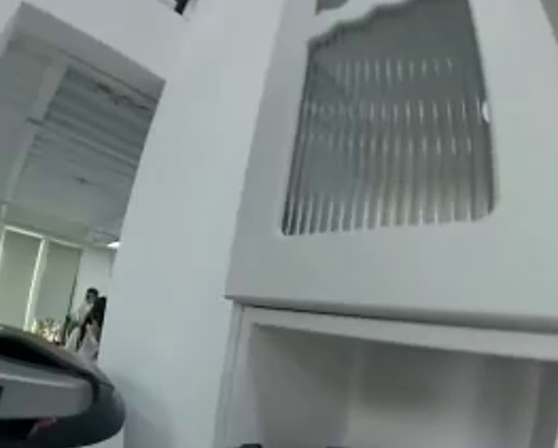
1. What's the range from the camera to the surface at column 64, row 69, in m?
1.598
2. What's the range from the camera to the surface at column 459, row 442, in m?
0.316
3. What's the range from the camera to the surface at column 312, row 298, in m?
0.240
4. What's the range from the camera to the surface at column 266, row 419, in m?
0.286
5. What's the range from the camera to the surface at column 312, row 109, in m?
0.325
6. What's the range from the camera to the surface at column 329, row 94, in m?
0.317
